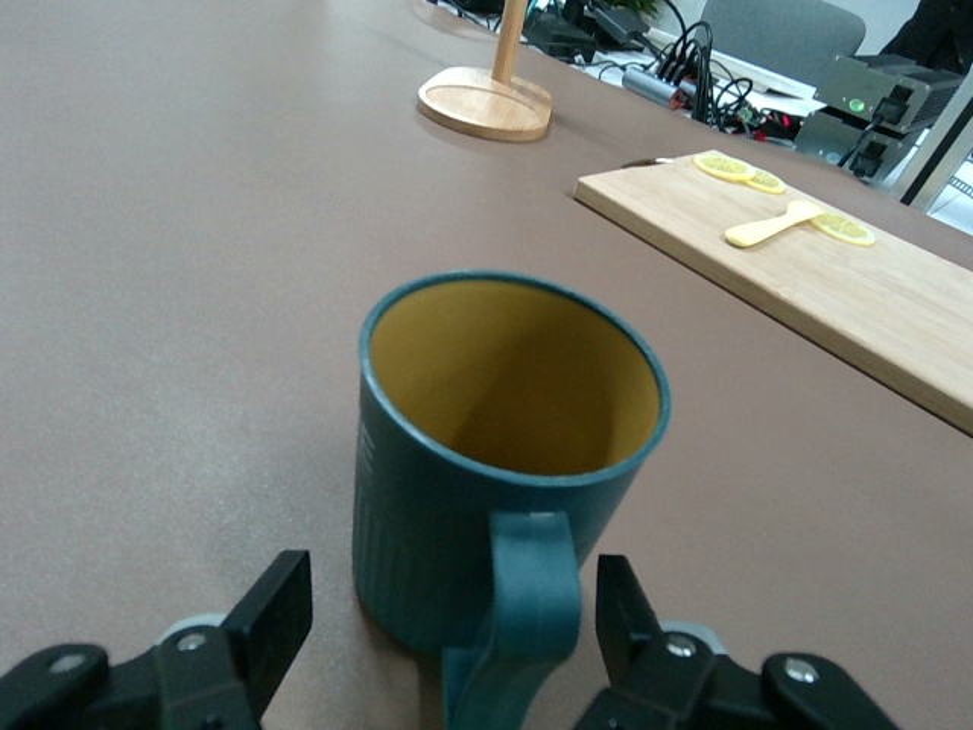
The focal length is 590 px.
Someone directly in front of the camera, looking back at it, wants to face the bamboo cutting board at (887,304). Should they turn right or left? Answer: Left.
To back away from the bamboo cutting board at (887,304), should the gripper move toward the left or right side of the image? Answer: Left.
